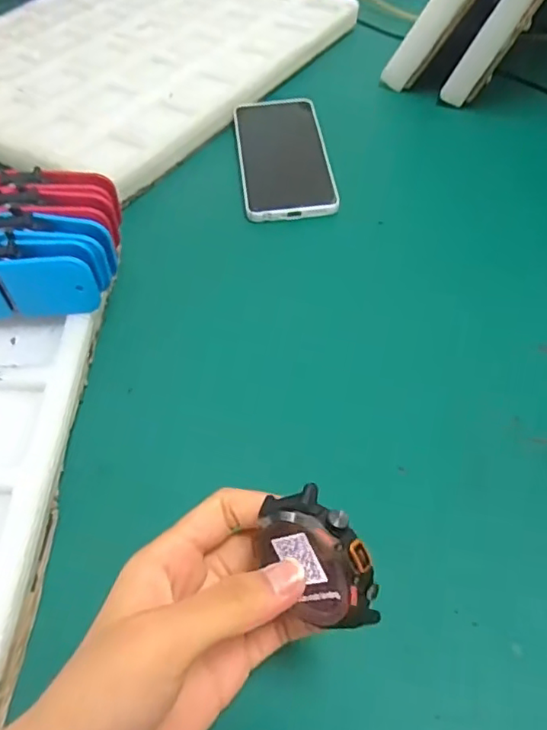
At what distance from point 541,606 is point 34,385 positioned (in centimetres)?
30.5

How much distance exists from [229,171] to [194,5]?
32.1 centimetres

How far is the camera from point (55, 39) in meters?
0.636

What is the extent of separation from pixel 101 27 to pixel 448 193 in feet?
1.488

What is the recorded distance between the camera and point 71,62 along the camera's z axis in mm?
602

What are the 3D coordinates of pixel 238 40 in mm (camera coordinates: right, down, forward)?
(-39, -356, 624)

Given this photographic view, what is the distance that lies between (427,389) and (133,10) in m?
0.600

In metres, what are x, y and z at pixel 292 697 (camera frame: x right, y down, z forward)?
(0.009, 0.152, 0.261)

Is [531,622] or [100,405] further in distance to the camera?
[100,405]

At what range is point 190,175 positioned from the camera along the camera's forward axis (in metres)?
0.512

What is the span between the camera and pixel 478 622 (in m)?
0.281

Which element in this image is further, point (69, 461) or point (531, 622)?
point (69, 461)

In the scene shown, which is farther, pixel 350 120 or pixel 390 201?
pixel 350 120

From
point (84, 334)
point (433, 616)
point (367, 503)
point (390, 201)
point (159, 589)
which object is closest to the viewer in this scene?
point (159, 589)

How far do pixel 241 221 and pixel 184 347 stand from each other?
0.438 feet

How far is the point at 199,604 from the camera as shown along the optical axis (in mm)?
195

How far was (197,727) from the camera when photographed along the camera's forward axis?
219 millimetres

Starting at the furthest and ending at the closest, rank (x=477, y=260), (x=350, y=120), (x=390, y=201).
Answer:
1. (x=350, y=120)
2. (x=390, y=201)
3. (x=477, y=260)

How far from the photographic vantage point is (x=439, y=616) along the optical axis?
0.282 meters

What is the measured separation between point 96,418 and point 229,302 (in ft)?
0.434

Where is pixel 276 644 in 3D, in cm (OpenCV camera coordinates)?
(0.1, 11.8, 24.1)

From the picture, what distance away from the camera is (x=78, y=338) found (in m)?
0.364

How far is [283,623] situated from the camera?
9.60 inches
